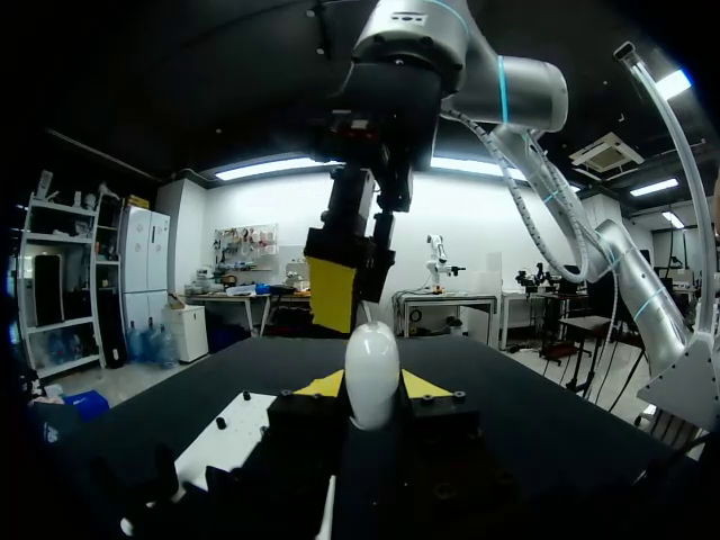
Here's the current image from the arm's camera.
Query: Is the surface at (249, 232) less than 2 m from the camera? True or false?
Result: False.
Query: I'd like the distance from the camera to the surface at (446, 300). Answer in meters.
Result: 2.20 m.
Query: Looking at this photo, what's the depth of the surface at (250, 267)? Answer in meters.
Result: 3.04 m.
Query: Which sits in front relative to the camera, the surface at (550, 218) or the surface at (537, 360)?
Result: The surface at (537, 360).
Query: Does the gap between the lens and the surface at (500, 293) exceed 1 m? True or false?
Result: True.
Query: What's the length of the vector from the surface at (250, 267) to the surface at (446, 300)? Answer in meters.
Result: 2.63 m.
